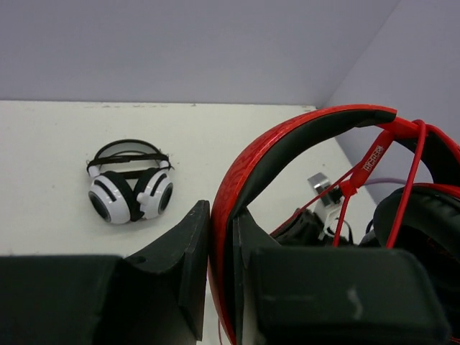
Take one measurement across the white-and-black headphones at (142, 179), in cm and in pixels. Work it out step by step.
Physical size ≈ 13.9 cm
Edge pixels: (91, 184), (170, 177)
Size in the image = sqrt((170 - 91)^2 + (184 - 177)^2) = 79 px
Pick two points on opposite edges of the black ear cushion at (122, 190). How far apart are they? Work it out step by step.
Physical size ≈ 7.9 cm
Edge pixels: (109, 171), (134, 207)
Size in the image = sqrt((134 - 109)^2 + (207 - 171)^2) = 44 px
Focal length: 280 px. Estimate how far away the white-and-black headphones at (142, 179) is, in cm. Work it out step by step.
Depth = focal length * physical size / size in the image = 280 * 13.9 / 79 = 49.3 cm
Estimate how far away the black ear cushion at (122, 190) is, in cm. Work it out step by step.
Depth = focal length * physical size / size in the image = 280 * 7.9 / 44 = 50.3 cm
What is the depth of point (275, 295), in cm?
3.1
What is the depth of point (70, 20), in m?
0.534
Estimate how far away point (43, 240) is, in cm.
48.6
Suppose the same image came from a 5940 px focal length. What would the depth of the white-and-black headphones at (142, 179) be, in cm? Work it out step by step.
Depth = focal length * physical size / size in the image = 5940 * 13.9 / 79 = 1045.1 cm
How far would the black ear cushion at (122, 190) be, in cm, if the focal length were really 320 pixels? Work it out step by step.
Depth = focal length * physical size / size in the image = 320 * 7.9 / 44 = 57.5 cm
